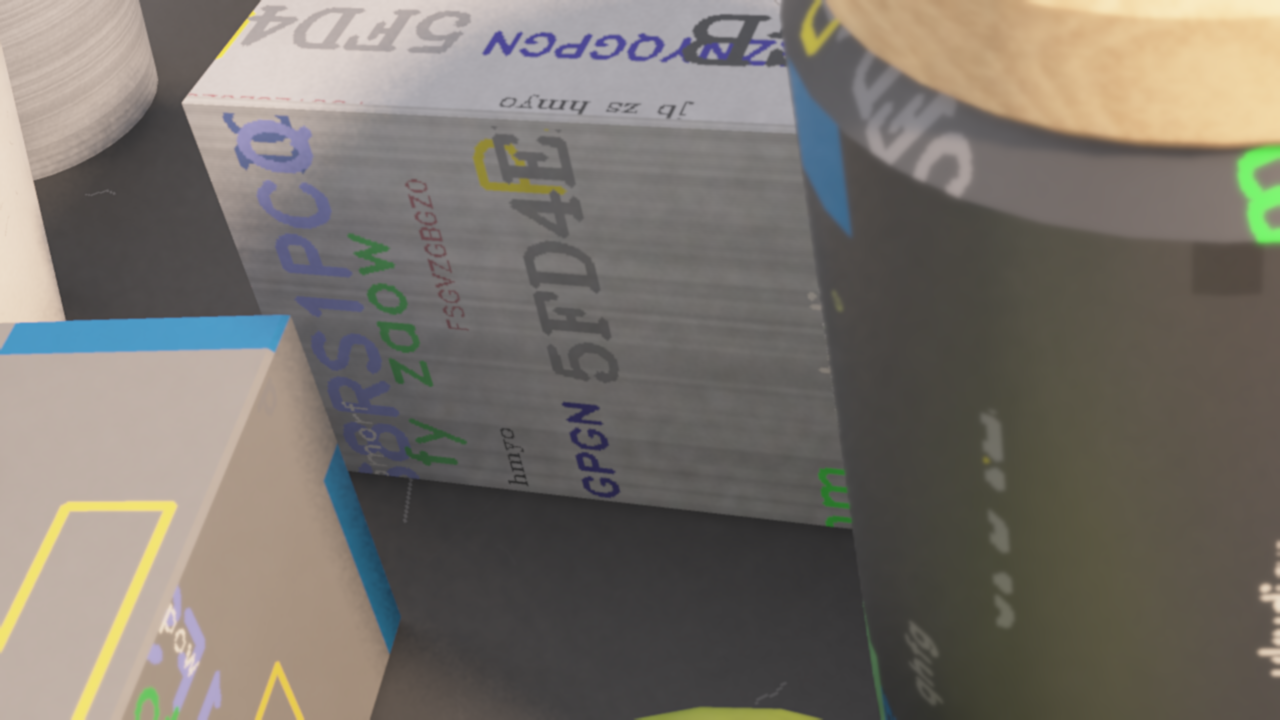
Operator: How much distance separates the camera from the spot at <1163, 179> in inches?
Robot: 6.2 in.
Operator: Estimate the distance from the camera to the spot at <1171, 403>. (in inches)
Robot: 6.6 in.
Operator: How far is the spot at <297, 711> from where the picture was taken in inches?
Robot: 10.9 in.
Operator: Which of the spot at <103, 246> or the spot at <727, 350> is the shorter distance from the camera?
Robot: The spot at <727, 350>.
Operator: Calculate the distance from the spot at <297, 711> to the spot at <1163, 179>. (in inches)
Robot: 6.3 in.
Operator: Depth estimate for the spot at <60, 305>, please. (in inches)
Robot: 15.0 in.
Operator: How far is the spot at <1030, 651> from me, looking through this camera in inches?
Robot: 7.8 in.
